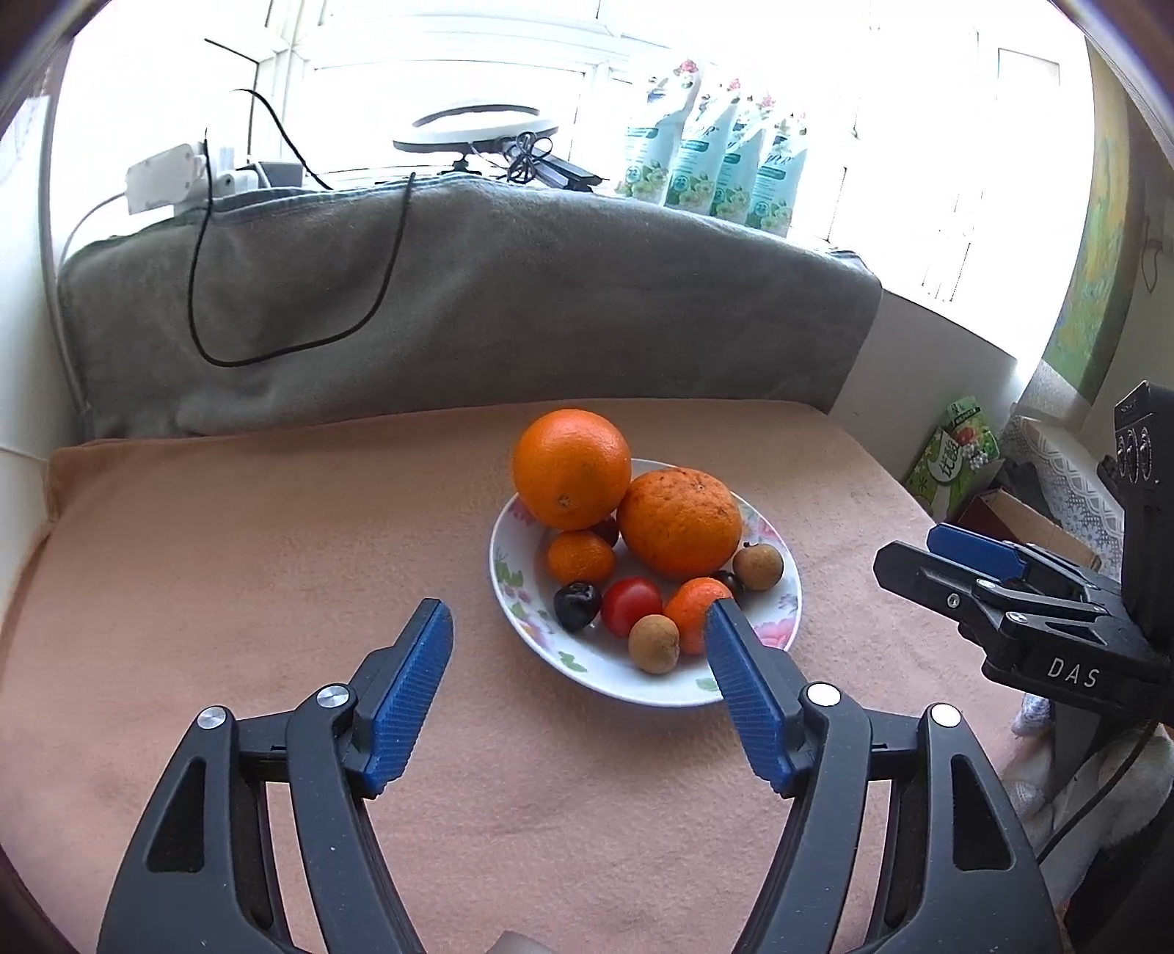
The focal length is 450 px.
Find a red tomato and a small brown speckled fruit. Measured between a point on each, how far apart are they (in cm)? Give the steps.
Red tomato: at (633, 597), depth ≈ 22.0 cm
Small brown speckled fruit: at (654, 643), depth ≈ 19.7 cm
Offset in the image plane ≈ 1.8 cm
Depth offset = 22.0 - 19.7 = 2.3 cm
Distance = sqrt(offset in the image plane^2 + depth offset^2) = sqrt(1.8^2 + 2.3^2) = 2.9 cm
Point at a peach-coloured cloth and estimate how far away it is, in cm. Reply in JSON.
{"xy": [234, 571], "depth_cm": 21.7}
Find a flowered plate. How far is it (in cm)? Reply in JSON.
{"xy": [593, 657], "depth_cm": 20.2}
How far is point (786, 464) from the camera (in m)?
0.390
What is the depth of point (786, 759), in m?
0.062
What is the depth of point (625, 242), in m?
0.302
